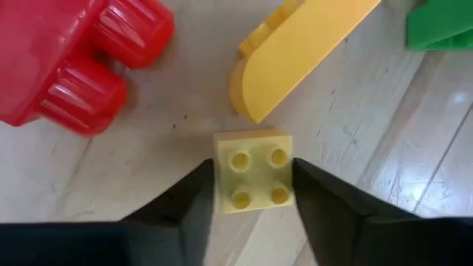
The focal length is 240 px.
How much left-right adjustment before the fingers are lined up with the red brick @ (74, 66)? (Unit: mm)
left 63
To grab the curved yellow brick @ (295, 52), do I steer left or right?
right
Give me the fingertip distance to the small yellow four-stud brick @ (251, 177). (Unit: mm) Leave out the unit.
10
